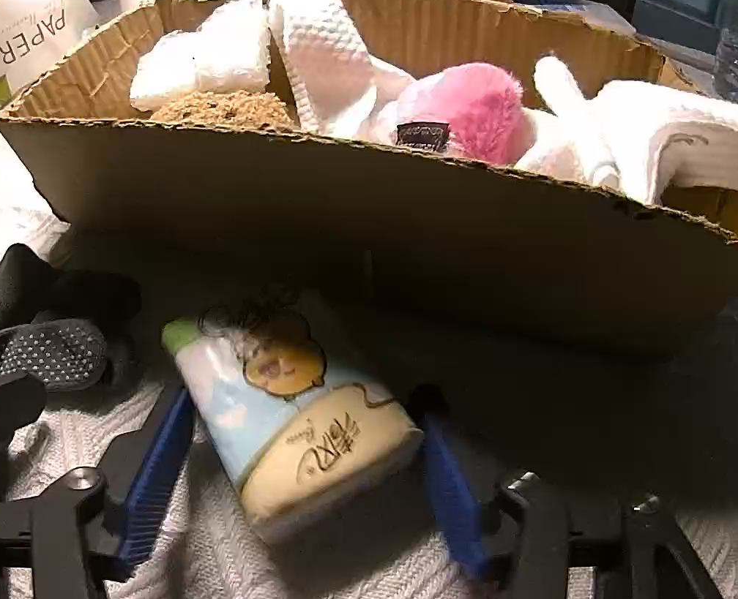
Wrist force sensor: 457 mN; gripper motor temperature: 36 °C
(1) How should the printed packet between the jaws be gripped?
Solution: Gently, to avoid crushing it
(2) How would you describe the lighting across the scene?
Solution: Uneven, with bright areas and deep shadows
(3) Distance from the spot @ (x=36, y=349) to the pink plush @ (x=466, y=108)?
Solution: I'd say 160 millimetres.
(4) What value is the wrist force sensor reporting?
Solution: 457 mN
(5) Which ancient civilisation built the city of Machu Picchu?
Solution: Machu Picchu was built by the Inca civilisation.
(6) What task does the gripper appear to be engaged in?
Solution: Picking up a printed soft packet
